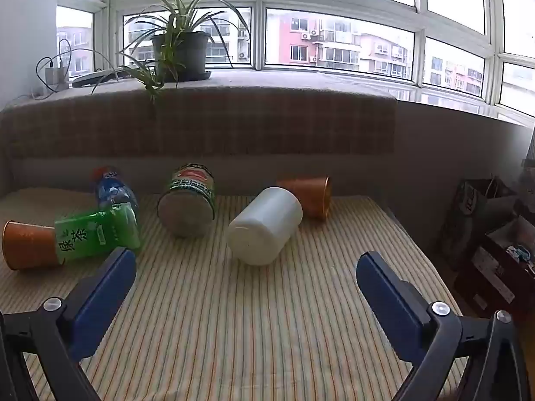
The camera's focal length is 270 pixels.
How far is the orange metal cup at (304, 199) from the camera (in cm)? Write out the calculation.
Real size ≈ 6.1 cm
Opposite edges: (303, 178), (305, 216)
Size in pixels = √((305 - 303)² + (216 - 178)²) = 38 px
Distance from the camera = focal length × real size / size in pixels = 270 × 6.1 / 38 = 43.3 cm
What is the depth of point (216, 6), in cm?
104.9
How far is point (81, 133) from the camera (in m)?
0.49
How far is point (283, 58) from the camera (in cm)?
121.2
